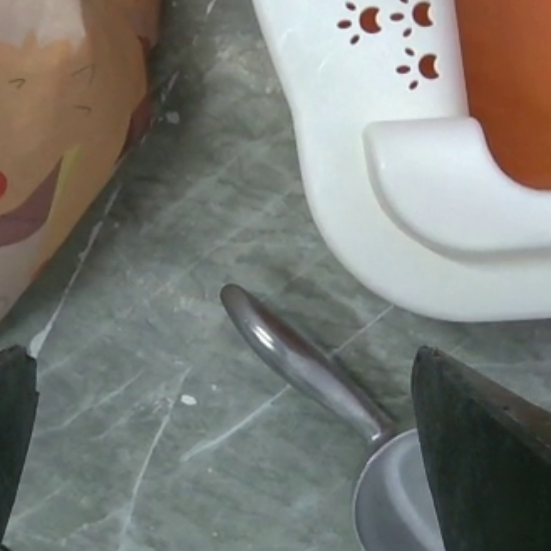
Query: Which way does the grey metal scoop located at x=397, y=531 travel if it's shoved inward, toward the photo's middle, right or left?
1) left 2) right
Result: 1
Query: Is nudging the grey metal scoop located at x=397, y=531 to the right in the camera frame the way to close the gap between it and the gripper?
1) yes 2) no
Result: 2
